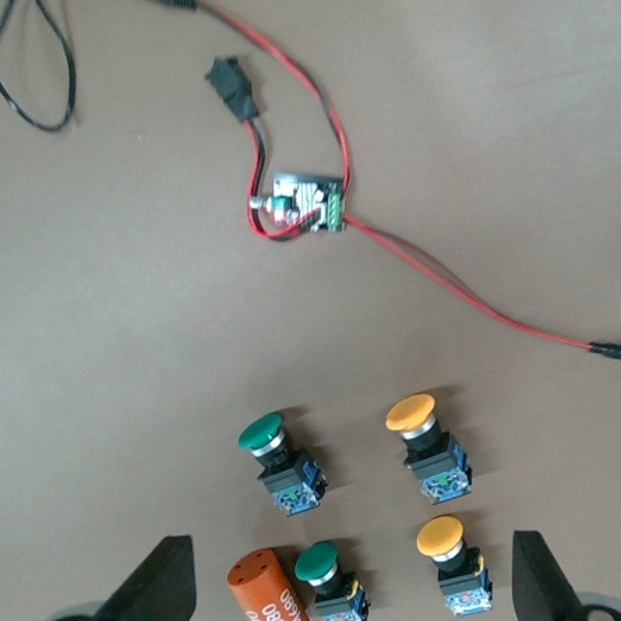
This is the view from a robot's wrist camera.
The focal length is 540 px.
If you traced a finger across the picture starting from its right side, would it hit the yellow-orange cap @ 409,412 after the green cap @ 264,429? -> no
In a coordinate system for this image where y increases upward, would the orange cylinder @ 261,586 get a higher y value than the green cap @ 264,429? -> no
Would pushing the yellow-orange cap @ 409,412 to the right, as seen from the camera, move it toward the green cap @ 264,429? -> no
Judged from the camera's view, is the sentence 'the orange cylinder @ 261,586 is not on the gripper's right' false or true? -> true
